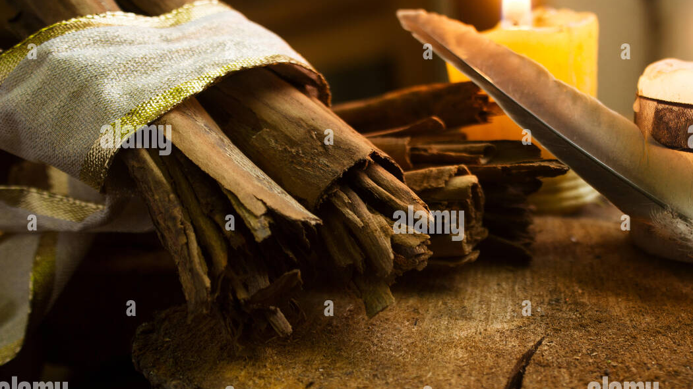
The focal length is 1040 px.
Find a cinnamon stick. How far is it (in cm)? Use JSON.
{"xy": [419, 107], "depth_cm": 32.8}
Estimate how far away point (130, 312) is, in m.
0.311
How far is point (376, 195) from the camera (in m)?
0.260
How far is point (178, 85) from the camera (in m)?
0.265
